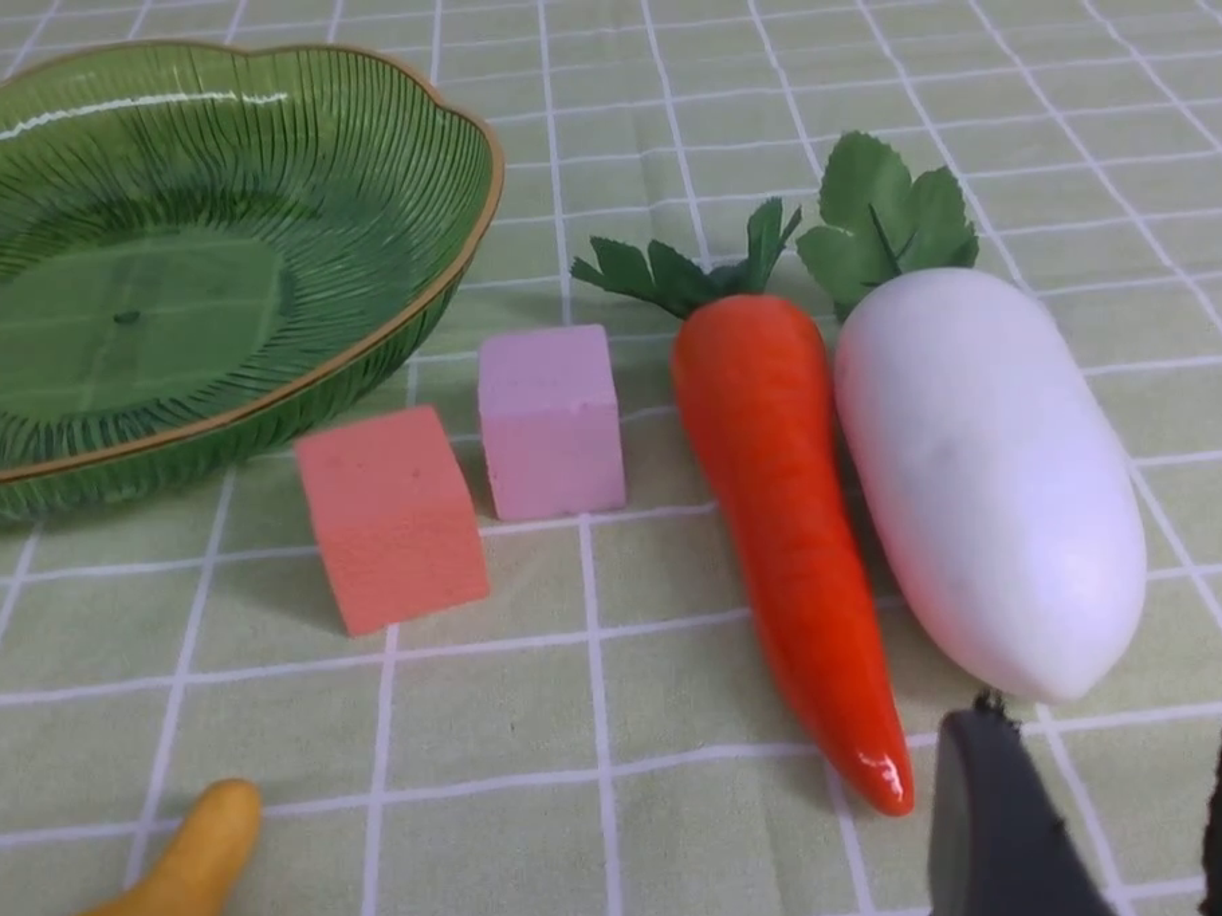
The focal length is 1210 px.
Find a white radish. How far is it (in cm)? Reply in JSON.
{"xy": [974, 424], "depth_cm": 28.2}
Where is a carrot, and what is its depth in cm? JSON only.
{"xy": [749, 366], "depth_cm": 32.7}
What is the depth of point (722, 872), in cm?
25.9
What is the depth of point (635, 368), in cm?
38.8
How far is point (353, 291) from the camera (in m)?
0.414
